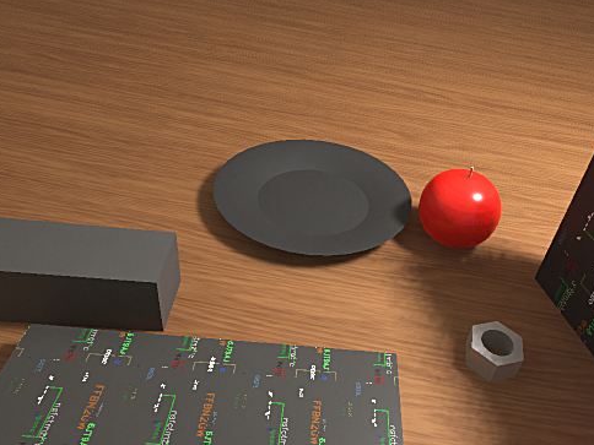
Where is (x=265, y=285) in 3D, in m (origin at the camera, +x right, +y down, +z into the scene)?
(-0.025, 0.052, 0.439)

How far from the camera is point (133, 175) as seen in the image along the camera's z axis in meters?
0.549

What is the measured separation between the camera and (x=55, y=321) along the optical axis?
395 mm

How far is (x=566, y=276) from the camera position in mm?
419

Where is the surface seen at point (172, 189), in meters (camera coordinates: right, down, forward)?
(-0.121, -0.033, 0.536)

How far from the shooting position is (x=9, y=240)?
38.9cm

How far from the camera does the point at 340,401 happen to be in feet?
1.092

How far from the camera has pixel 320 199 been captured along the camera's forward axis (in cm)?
53.3

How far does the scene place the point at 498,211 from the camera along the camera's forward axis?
0.456 m

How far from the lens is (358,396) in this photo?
336 millimetres

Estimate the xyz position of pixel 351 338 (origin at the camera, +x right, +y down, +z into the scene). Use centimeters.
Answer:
(4.2, 9.0, 39.9)

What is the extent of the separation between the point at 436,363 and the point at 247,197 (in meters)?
0.242

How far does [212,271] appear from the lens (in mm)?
448
